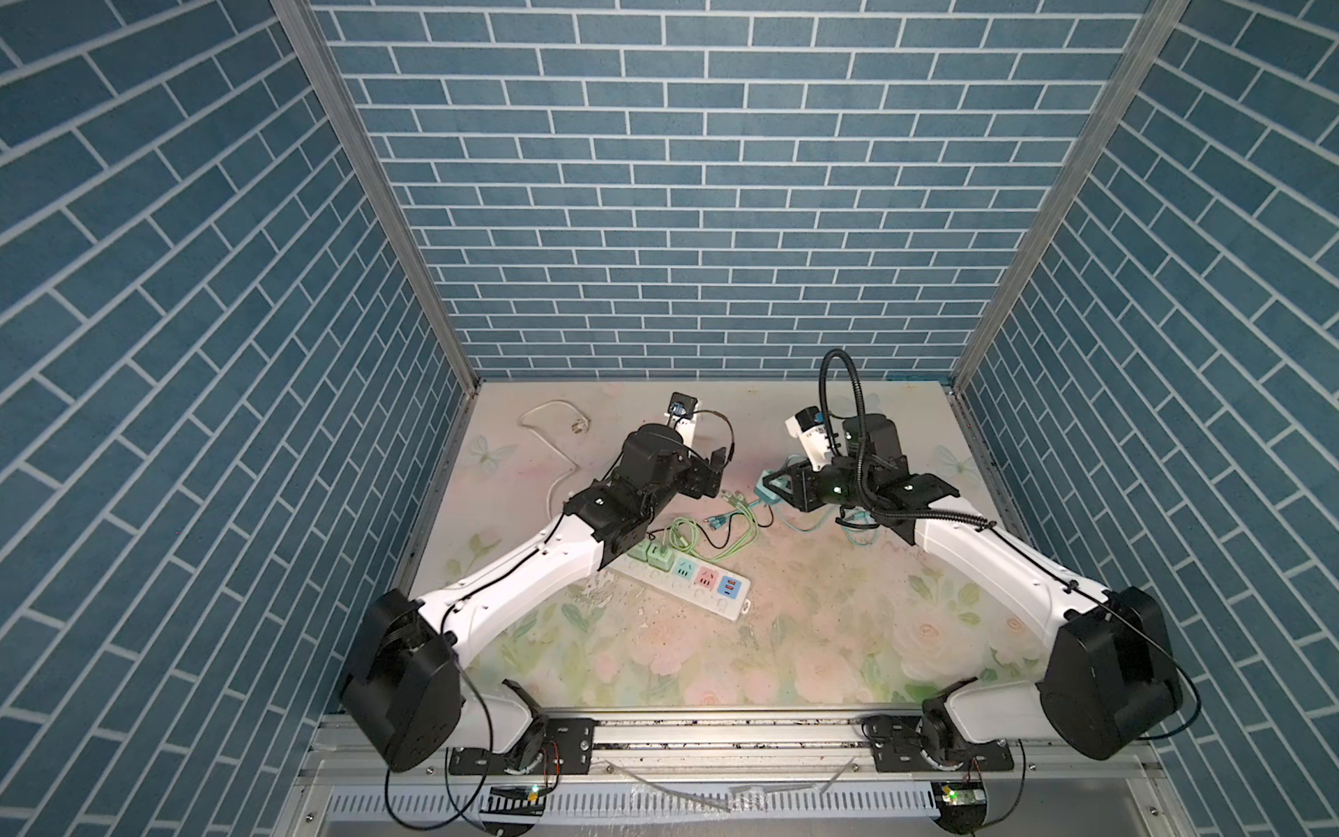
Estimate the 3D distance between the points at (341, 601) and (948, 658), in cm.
98.5
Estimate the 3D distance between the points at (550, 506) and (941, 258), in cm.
92.2
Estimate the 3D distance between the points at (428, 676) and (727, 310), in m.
0.897
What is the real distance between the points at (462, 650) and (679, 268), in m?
0.818
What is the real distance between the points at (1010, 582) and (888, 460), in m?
0.199
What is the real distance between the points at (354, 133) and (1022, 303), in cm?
126.0
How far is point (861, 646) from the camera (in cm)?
85.1
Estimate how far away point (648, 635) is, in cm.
86.0
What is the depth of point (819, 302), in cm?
111.2
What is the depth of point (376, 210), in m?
0.915
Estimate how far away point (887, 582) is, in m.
0.926
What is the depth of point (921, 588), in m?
0.917
